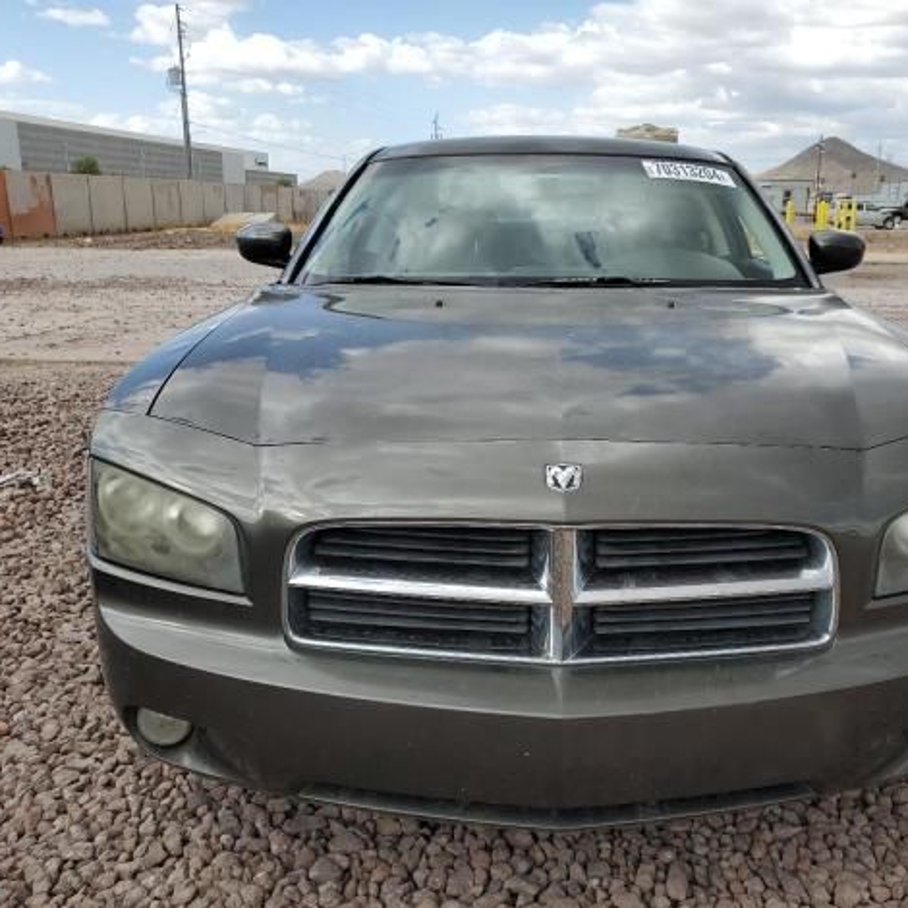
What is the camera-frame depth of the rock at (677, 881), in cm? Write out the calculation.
Edge pixels: (675, 861), (678, 902)
Real size parallel to the image plane ≈ 8.4 cm
Size in pixels = √((678 - 675)² + (902 - 861)²) = 41 px
Focal length ≈ 970 px
Depth = focal length · real size / size in pixels = 970 · 8.4 / 41 = 198.7 cm
